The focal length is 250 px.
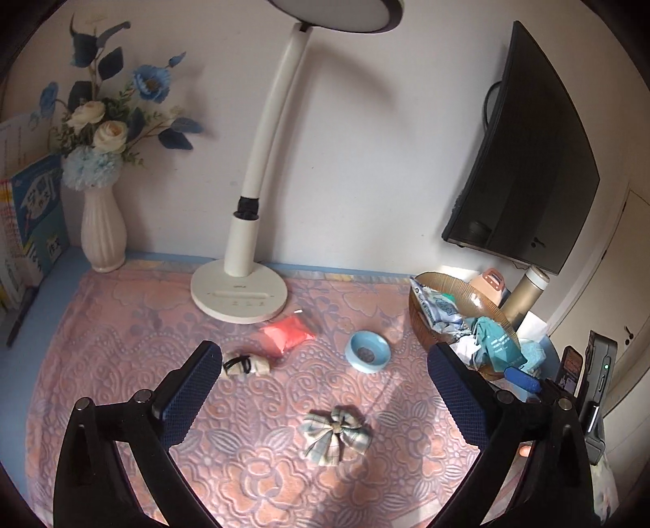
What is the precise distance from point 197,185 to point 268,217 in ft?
0.463

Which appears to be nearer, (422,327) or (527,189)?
(422,327)

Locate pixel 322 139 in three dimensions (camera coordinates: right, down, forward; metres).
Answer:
(0.001, -0.219, 0.373)

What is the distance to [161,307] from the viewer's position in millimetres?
297

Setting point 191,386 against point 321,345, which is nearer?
point 191,386

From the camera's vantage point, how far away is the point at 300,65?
0.285 metres

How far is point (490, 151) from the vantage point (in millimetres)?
341

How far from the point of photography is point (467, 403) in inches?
2.64

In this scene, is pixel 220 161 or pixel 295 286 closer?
pixel 220 161

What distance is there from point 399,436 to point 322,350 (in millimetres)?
160

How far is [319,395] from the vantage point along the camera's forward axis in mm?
277

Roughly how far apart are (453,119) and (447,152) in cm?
7.7

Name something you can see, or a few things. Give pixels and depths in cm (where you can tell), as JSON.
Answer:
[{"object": "wall screen", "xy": [524, 171], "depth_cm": 38.3}, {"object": "flower vase", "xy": [103, 236]}, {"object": "white desk lamp", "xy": [239, 297], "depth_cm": 35.1}, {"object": "red pouch", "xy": [287, 335], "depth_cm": 31.4}, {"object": "plaid fabric bow", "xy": [335, 435], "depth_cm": 22.7}, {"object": "black band", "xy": [245, 365]}]

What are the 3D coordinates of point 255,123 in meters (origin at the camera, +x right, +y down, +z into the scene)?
(-0.103, -0.228, 0.328)

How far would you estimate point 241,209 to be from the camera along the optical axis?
0.348 m

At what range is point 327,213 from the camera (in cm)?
46.1

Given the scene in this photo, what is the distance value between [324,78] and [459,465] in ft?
1.954

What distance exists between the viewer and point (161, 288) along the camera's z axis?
0.323m
